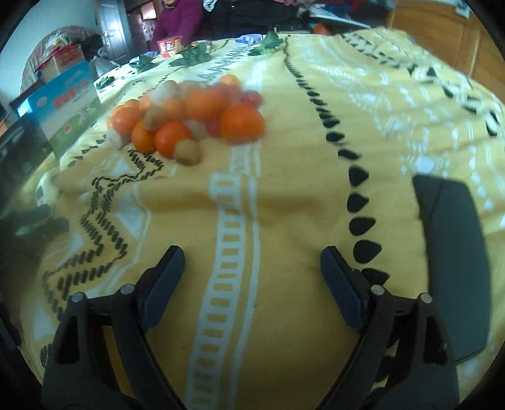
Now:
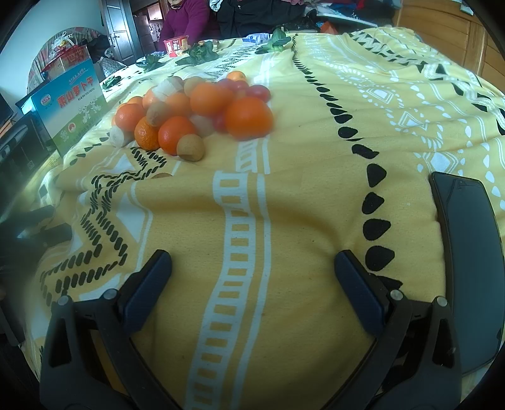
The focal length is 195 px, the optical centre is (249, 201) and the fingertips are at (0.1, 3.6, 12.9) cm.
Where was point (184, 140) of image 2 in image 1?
[180, 145]
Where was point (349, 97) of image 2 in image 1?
[338, 102]
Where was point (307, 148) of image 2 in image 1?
[296, 152]
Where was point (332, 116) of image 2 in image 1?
[320, 121]
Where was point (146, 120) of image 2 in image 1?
[143, 124]
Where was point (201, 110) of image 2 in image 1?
[196, 115]
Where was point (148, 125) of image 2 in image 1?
[145, 130]
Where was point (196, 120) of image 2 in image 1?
[191, 124]
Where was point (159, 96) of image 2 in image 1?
[155, 101]
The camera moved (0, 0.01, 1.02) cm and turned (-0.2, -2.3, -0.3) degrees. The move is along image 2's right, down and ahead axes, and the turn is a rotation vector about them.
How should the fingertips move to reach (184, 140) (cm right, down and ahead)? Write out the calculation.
In image 1: (180, 145)
Lens distortion: small
Corrected for the turn = (180, 145) rotated by (0.2, 2.3, 0.3) degrees = (189, 145)
Shift in x = 189 - 184 = 5 px, too small to triangulate
Estimated depth: about 16.3 cm
Right of the camera: about -5.9 cm
Down from the camera: about -5.5 cm
From the fingertips = (right, down, depth) - fingertips = (-5.9, -5.5, 16.3) - (0.1, 3.6, 12.9) = (-6.0, -9.1, 3.4) cm
Between the fingers? no
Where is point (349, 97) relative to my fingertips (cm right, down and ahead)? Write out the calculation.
In image 1: (338, 102)
Lens distortion: too large to triangulate
Estimated depth: about 19.6 cm
Right of the camera: about 12.7 cm
Down from the camera: about -13.1 cm
From the fingertips = (right, down, depth) - fingertips = (12.7, -13.1, 19.6) - (0.1, 3.6, 12.9) = (12.6, -16.7, 6.7) cm
Between the fingers? no
